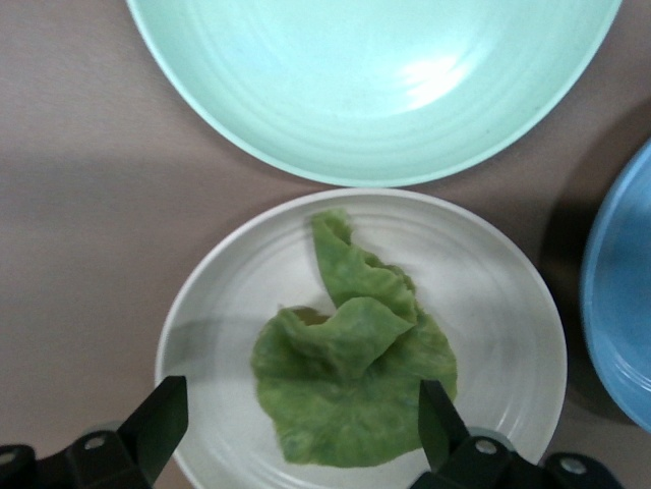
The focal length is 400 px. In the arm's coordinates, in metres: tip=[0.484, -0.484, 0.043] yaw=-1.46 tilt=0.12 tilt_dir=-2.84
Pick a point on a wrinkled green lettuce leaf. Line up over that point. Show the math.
Wrinkled green lettuce leaf: pixel (340, 376)
Spot straight below the gripper: (306, 358)
Error right in the picture ≈ 0.016 m
Error up in the picture ≈ -0.009 m
Picture right, in the arm's axes = (cos(yaw), sin(yaw)) = (cos(-1.46), sin(-1.46)) = (0.111, -0.994)
Picture up, in the arm's axes = (-sin(yaw), cos(yaw)) = (0.994, 0.111)
Move = error right × picture right + error up × picture up = 0.016 × (0.111, -0.994) + (-0.009) × (0.994, 0.111) = (-0.007, -0.017) m
Goal = tip + move = (0.484, -0.484) + (-0.007, -0.017) = (0.477, -0.501) m
Length of the move = √((-0.007)² + (-0.017)²) = 0.018 m
Lined up before moving (within 0.02 m)? 0.018 < 0.02, so yes
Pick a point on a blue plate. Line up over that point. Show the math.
Blue plate: pixel (615, 274)
Spot straight below the gripper: (306, 358)
Error right in the picture ≈ 0.155 m
Error up in the picture ≈ 0.039 m
Picture right, in the arm's axes = (cos(yaw), sin(yaw)) = (cos(-1.46), sin(-1.46)) = (0.111, -0.994)
Picture up, in the arm's axes = (-sin(yaw), cos(yaw)) = (0.994, 0.111)
Move = error right × picture right + error up × picture up = 0.155 × (0.111, -0.994) + 0.039 × (0.994, 0.111) = (0.056, -0.150) m
Goal = tip + move = (0.484, -0.484) + (0.056, -0.150) = (0.540, -0.634) m
Length of the move = √(0.056² + (-0.150)²) = 0.160 m
Lined up before moving (within 0.02 m)? 0.160 ≥ 0.02, so no
